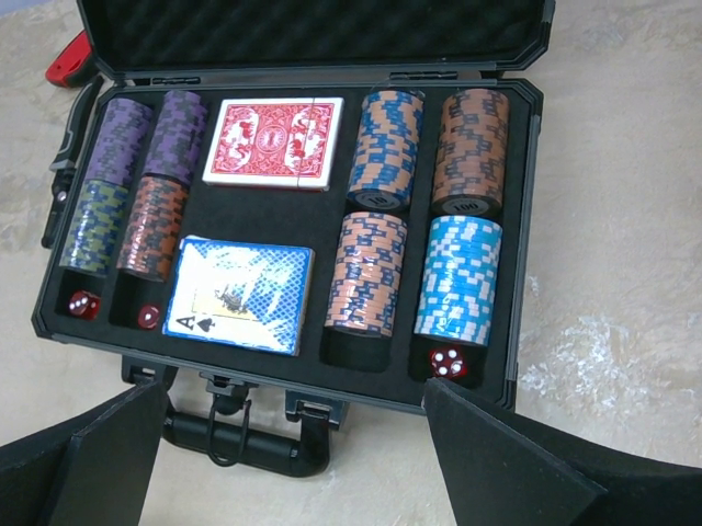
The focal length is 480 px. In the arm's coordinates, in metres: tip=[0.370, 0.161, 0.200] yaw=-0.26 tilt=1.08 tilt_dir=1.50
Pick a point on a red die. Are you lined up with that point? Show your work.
Red die: at (446, 361)
Going straight down, the gripper lands at: (372, 403)
Error right in the picture ≈ 0.042 m
Error up in the picture ≈ 0.022 m
Picture right, in the arm's axes = (cos(yaw), sin(yaw)) = (cos(-0.26), sin(-0.26)) = (0.966, -0.257)
Picture up, in the arm's axes = (-sin(yaw), cos(yaw)) = (0.257, 0.966)
Move = error right × picture right + error up × picture up = 0.042 × (0.966, -0.257) + 0.022 × (0.257, 0.966) = (0.046, 0.010) m
Goal = tip + move = (0.370, 0.161) + (0.046, 0.010) = (0.416, 0.171) m
Length of the move = √(0.046² + 0.010²) = 0.047 m
Lined up (within 0.02 m)? 0.047 ≥ 0.02, so no
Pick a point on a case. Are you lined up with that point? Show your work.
Case: at (227, 49)
Going straight down, the gripper lands at: (372, 403)
Error right in the picture ≈ -0.094 m
Error up in the picture ≈ 0.259 m
Picture right, in the arm's axes = (cos(yaw), sin(yaw)) = (cos(-0.26), sin(-0.26)) = (0.966, -0.257)
Picture up, in the arm's axes = (-sin(yaw), cos(yaw)) = (0.257, 0.966)
Move = error right × picture right + error up × picture up = -0.094 × (0.966, -0.257) + 0.259 × (0.257, 0.966) = (-0.024, 0.274) m
Goal = tip + move = (0.370, 0.161) + (-0.024, 0.274) = (0.346, 0.435) m
Length of the move = √((-0.024)² + 0.274²) = 0.275 m
Lined up (within 0.02 m)? 0.275 ≥ 0.02, so no
